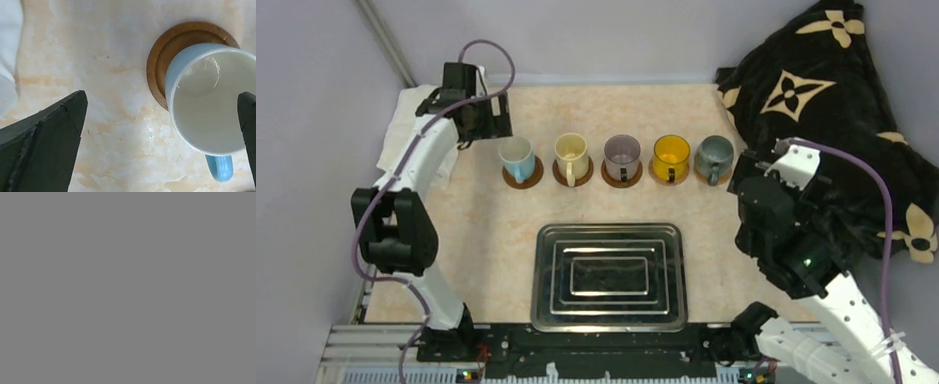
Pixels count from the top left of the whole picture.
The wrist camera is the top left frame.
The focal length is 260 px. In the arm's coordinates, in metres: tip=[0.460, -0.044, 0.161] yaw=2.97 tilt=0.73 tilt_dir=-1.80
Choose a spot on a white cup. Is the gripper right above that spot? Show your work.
White cup: at (220, 98)
Going straight down, the gripper lands at: (157, 65)
Gap right in the image ~ 0.064 m
Gap up in the image ~ -0.032 m
Image right, in the arm's axes = (cos(yaw), sin(yaw)) = (cos(2.97), sin(2.97)) = (-0.985, 0.171)
Image up, in the arm's axes = (-sin(yaw), cos(yaw)) = (-0.171, -0.985)
Move = gap right * image right + gap up * image up = 0.064 * (-0.985, 0.171) + (-0.032) * (-0.171, -0.985) = (-0.058, 0.042) m
Target = tip + move = (0.460, -0.044) + (-0.058, 0.042) = (0.402, -0.002) m
Length of the move = sqrt((-0.058)**2 + 0.042**2) = 0.072 m
Lined up (within 0.02 m)? 0.072 >= 0.02, so no
